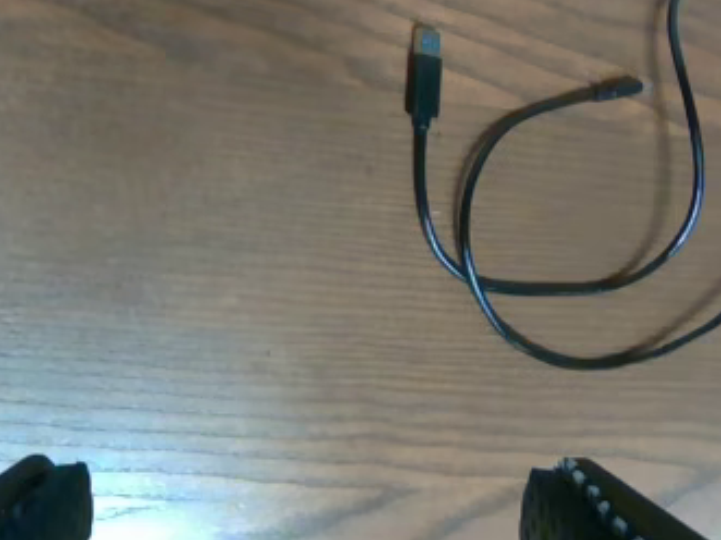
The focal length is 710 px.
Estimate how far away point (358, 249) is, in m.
0.314
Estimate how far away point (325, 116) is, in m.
0.308
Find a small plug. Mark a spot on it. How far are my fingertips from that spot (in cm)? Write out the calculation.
Where the fingertips would meet: at (303, 500), depth ≈ 9.5 cm
Small plug: at (423, 62), depth ≈ 32.1 cm
Forward = object depth - fingertip depth = 32.1 - 9.5 = 22.6 cm
Right of the fingertips ≈ 5.2 cm
Down from the fingertips ≈ -11.9 cm
Distance = √(forward² + right² + down²) = √(22.6² + 5.2² + (-11.9)²) = 26.1 cm
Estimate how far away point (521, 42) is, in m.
0.341
